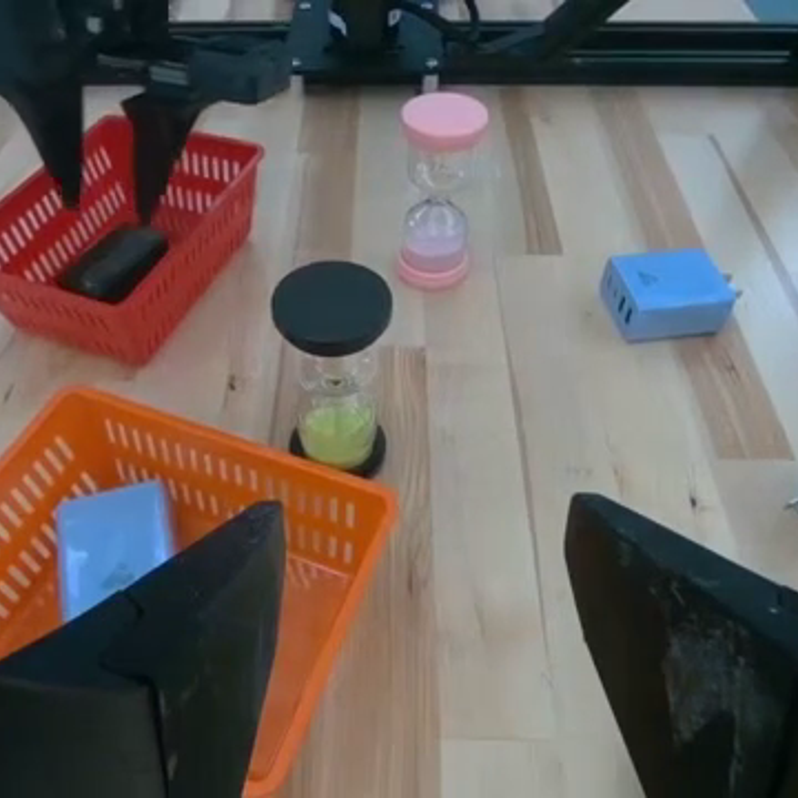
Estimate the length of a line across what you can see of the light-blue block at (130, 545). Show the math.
True size ≈ 4.4 cm
Edges: (57, 560), (170, 538)
Size in pixels = √((170 - 57)² + (560 - 538)²) = 115 px
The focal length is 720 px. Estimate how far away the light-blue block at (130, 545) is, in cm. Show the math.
Distance from the camera = focal length × true size / size in pixels = 720 × 4.4 / 115 = 27.5 cm
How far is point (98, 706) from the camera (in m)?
0.048
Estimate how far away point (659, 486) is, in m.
0.337
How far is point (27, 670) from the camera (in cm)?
5.7
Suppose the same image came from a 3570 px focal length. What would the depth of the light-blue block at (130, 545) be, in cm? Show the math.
Distance from the camera = focal length × true size / size in pixels = 3570 × 4.4 / 115 = 136.6 cm
